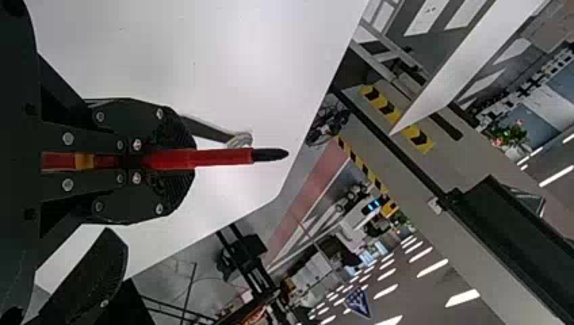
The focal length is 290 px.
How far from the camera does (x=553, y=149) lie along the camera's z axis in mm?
9223

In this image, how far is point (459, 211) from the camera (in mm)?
1545

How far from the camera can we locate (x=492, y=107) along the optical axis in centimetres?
943.5

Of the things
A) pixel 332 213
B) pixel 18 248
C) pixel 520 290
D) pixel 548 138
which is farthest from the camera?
pixel 548 138

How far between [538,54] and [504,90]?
4.783ft

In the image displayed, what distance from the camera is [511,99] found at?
33.267 feet

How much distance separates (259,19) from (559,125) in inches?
525.73

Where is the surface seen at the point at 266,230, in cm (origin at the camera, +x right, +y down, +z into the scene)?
(-35.5, 117.4, 494.0)

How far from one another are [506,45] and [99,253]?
22.129 feet

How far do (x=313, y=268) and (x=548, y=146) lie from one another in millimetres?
8896

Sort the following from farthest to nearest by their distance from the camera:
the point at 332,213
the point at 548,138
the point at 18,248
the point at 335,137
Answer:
the point at 548,138, the point at 332,213, the point at 335,137, the point at 18,248

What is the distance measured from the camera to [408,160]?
169.5 cm

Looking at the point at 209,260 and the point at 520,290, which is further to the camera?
the point at 209,260

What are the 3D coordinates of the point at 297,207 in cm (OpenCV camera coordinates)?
(17.3, 80.7, 507.7)

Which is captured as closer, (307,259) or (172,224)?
(172,224)

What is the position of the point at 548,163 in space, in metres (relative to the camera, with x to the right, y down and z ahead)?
(7.390, 0.057, 8.209)

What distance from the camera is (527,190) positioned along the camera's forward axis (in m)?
2.373

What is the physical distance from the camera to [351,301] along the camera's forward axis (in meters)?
5.348

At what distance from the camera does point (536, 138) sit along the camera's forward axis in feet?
33.814

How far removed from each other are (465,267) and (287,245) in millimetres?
5123

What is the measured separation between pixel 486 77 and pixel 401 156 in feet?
20.312

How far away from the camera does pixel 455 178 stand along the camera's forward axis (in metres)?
2.299

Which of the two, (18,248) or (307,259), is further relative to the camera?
(307,259)
